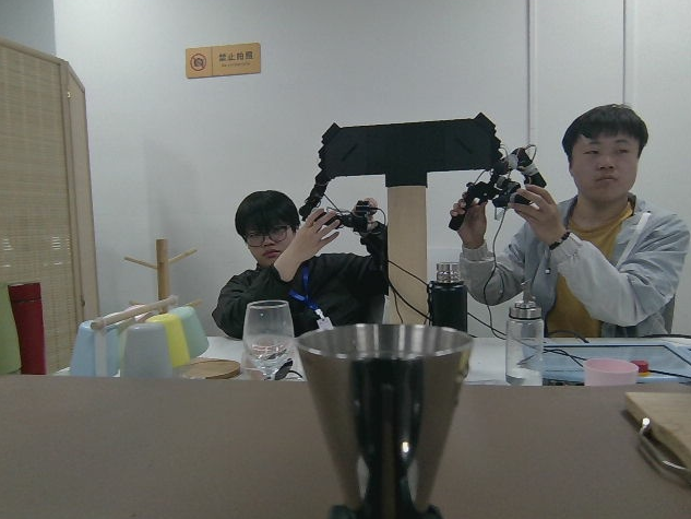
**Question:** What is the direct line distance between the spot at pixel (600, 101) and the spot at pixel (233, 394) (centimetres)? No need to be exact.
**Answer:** 237 cm

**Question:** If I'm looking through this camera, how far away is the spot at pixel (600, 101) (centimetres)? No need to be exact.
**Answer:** 237 cm

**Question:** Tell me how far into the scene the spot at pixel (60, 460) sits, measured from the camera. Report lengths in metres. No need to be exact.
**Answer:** 0.48 m

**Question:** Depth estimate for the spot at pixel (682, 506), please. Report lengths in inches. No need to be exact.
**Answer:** 14 in

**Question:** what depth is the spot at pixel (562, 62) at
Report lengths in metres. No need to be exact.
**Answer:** 2.38 m

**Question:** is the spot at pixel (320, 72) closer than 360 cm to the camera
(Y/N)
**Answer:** Y

